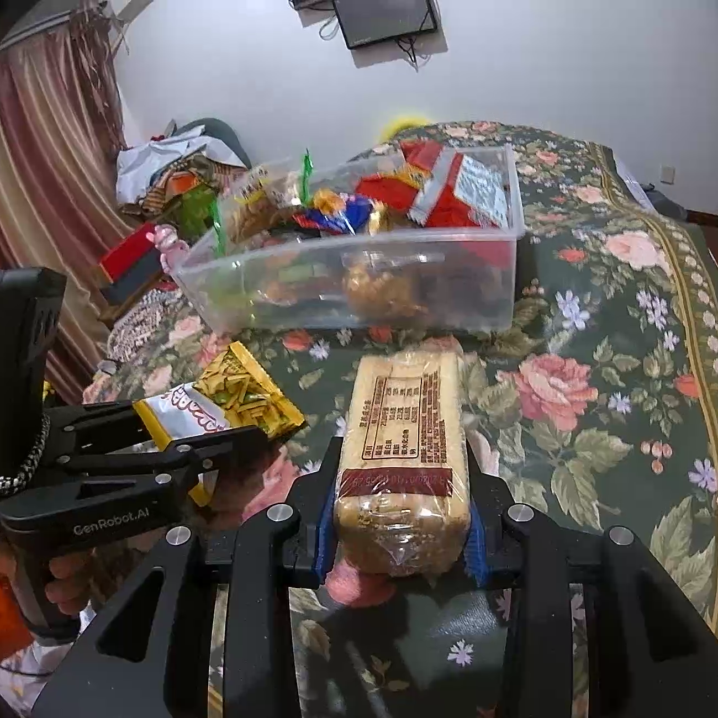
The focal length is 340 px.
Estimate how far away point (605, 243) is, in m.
0.212
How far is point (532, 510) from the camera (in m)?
0.076
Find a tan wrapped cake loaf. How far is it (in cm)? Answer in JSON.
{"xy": [406, 437], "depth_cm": 10.3}
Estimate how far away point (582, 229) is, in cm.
25.0
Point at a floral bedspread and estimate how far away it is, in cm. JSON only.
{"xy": [627, 387], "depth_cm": 15.5}
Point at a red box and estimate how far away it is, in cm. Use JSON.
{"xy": [130, 260], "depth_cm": 89.5}
